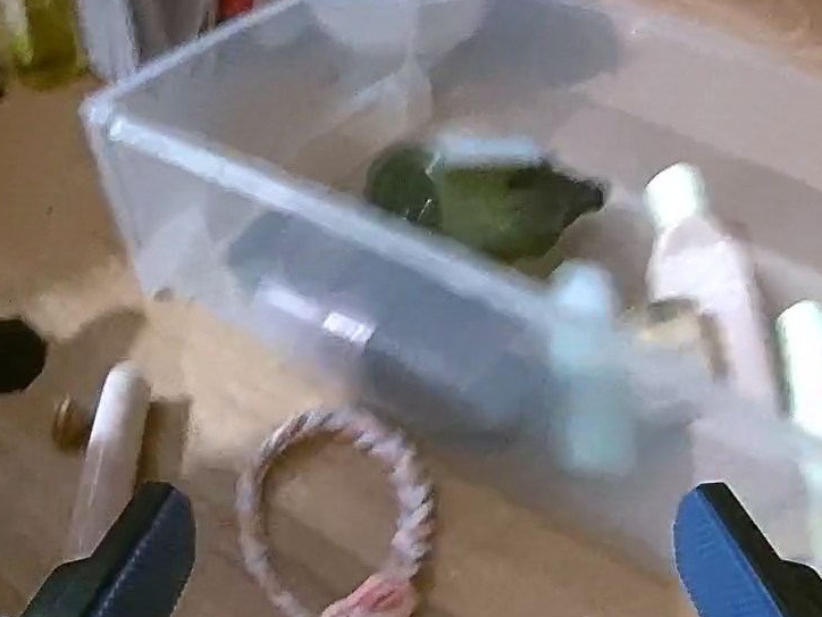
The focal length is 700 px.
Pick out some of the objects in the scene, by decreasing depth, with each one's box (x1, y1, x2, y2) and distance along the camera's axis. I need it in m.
dark green bottle: [366, 137, 606, 262], 0.205 m
white tube: [68, 362, 150, 559], 0.170 m

